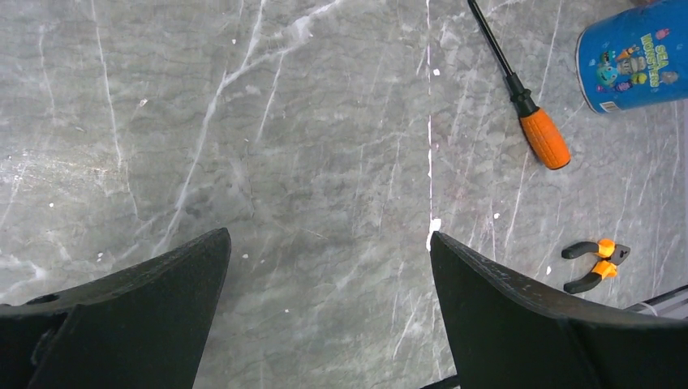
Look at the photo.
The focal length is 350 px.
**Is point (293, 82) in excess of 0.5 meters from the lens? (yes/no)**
no

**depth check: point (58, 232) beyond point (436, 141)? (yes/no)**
no

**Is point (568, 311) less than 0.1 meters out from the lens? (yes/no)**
yes

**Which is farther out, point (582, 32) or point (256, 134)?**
point (582, 32)

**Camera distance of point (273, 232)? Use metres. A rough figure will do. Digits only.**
0.22

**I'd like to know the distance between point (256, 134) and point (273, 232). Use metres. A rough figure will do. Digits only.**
0.06

